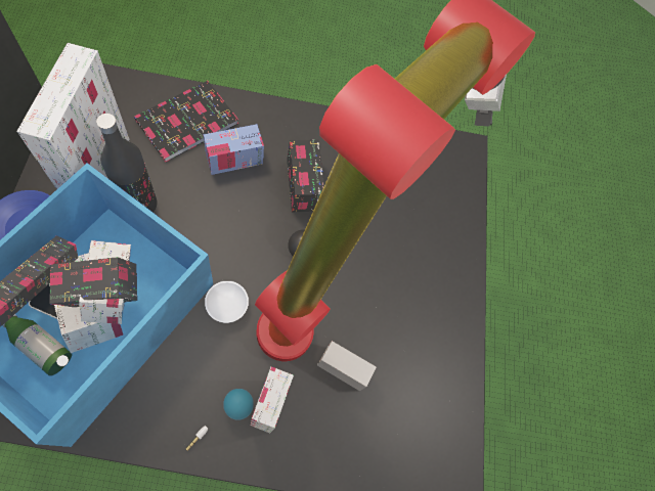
<question>Distance of the box at pixel <346, 366> from the lens?</question>
<answer>0.977 metres</answer>
<question>What distance is there between the bowl at pixel <226, 302> and the box at pixel <346, 366>?</question>
<answer>0.279 metres</answer>
<question>What is the depth value of the spot at <108, 352>?</question>
<answer>0.977 metres</answer>
<question>Quick one: depth of the spot at <372, 190>?</question>
<answer>0.525 metres</answer>
<question>So how far away from us is the bowl at pixel <226, 302> in this picture?</question>
<answer>1.050 metres</answer>
<question>How far does the spot at <106, 322> lie from the point of view of this shot?</question>
<answer>0.884 metres</answer>
<question>Depth to the spot at <68, 165>, please.</question>
<answer>0.910 metres</answer>
<question>Which of the spot at <58, 374> and the spot at <610, 172> is the camera farther from?</question>
<answer>the spot at <610, 172></answer>
